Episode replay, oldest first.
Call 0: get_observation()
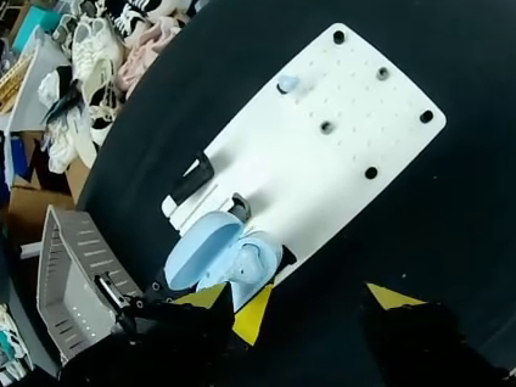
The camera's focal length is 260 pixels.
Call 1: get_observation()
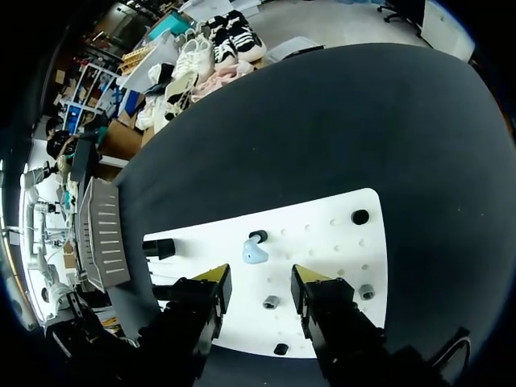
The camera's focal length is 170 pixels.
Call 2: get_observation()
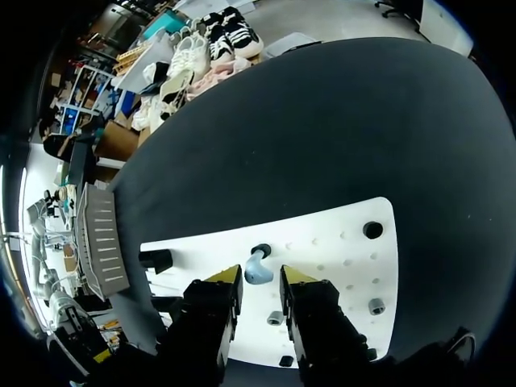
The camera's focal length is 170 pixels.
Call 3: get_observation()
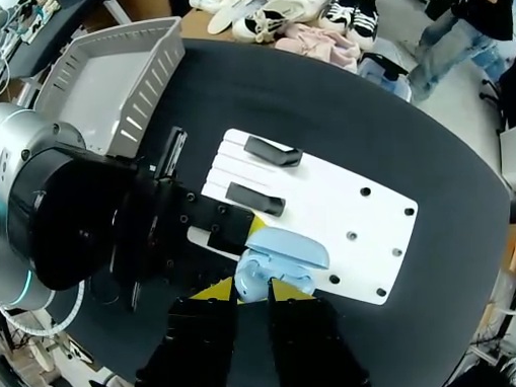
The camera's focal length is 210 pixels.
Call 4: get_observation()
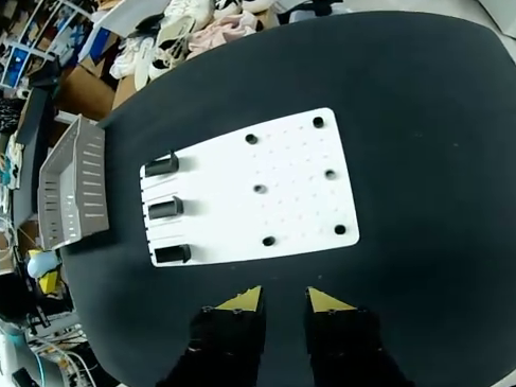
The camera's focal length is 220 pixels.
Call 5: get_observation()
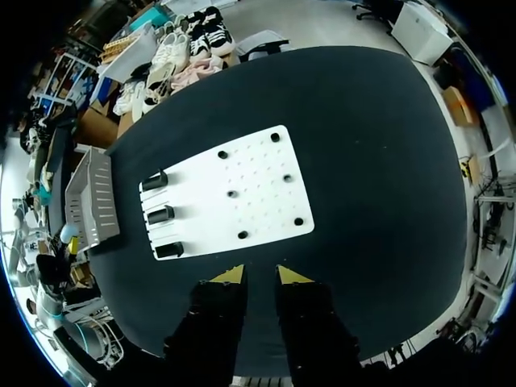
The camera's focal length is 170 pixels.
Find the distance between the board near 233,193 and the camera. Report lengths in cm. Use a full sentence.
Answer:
The board near 233,193 is at a depth of 24.2 cm.
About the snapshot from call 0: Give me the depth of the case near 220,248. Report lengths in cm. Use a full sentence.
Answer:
Looking through the camera, the case near 220,248 is about 11.7 cm away.
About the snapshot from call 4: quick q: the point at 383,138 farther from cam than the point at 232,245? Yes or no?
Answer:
No.
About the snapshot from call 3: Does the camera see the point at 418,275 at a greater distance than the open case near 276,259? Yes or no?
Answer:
Yes.
